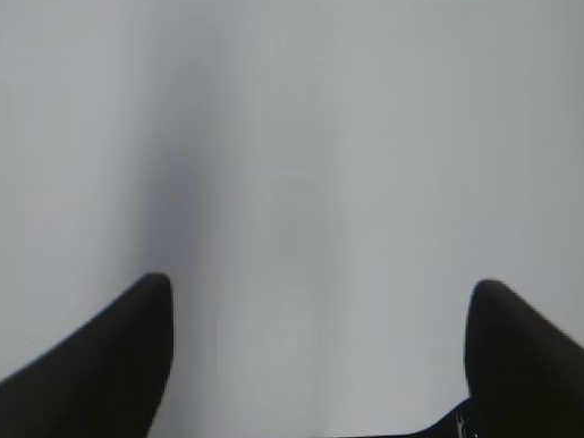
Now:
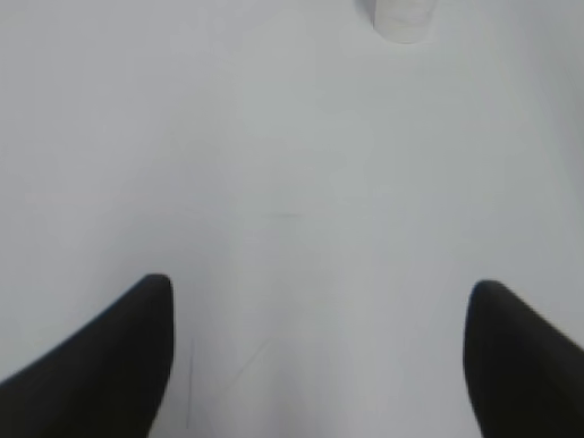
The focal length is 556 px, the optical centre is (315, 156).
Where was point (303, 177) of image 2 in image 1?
[314, 141]
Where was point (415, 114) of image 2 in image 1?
[432, 64]
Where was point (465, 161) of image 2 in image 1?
[476, 123]
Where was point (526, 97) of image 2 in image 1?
[552, 41]
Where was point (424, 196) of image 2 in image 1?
[430, 163]
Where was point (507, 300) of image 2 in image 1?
on the gripper
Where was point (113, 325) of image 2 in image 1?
on the gripper
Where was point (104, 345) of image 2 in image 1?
on the gripper
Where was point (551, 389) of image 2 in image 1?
on the gripper
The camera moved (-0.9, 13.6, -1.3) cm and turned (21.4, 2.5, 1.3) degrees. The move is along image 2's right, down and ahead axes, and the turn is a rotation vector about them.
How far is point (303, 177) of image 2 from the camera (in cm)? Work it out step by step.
Match in image 1: (314, 141)
Lens distortion: small
With the camera's turn undone = (314, 141) rotated by (-21.4, -2.5, -1.3) degrees = (291, 357)
Shift in y = 357 − 177 = 180 px
Pixels from centre = 357 − 156 = 201 px
Depth = (focal length × move down − pixels from centre × move ahead) ÷ shift = (556 × 13.6 − 201 × (-1.3)) ÷ 180 = (7561.6 − (-261.3)) ÷ 180 = 7822.9 ÷ 180 = 43.5 cm
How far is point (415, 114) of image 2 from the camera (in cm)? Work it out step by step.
Match in image 1: (432, 64)
Lens distortion: small
With the camera's turn undone = (432, 64) rotated by (-21.4, -2.5, -1.3) degrees = (408, 272)
Shift in y = 272 − 114 = 158 px
Pixels from centre = 272 − 156 = 116 px
Depth = (focal length × move down − pixels from centre × move ahead) ÷ shift = (556 × 13.6 − 116 × (-1.3)) ÷ 158 = (7561.6 − (-150.8)) ÷ 158 = 7712.4 ÷ 158 = 48.8 cm
